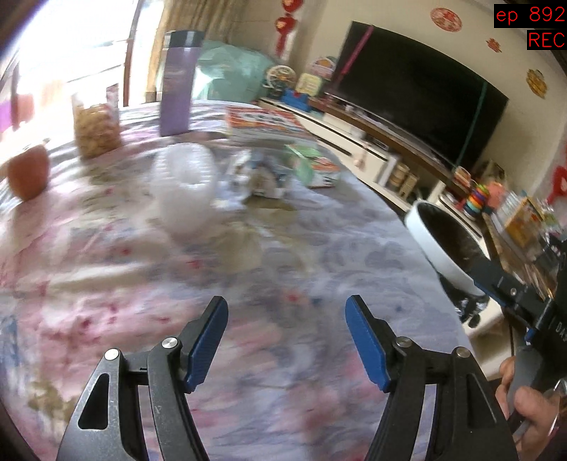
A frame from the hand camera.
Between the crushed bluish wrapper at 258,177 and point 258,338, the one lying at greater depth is the crushed bluish wrapper at 258,177.
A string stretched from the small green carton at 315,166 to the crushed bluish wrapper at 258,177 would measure 9.7 centimetres.
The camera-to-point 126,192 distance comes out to 19.4 centimetres.
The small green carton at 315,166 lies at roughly 27.6 centimetres from the camera.
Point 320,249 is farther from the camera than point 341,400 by 9.2 centimetres.
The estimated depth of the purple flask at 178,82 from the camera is 24.2 centimetres.
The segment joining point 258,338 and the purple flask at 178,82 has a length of 36.6 centimetres.
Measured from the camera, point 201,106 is 44.4 centimetres away.
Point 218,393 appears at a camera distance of 10.9 centimetres.
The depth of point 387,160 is 119.6 centimetres.
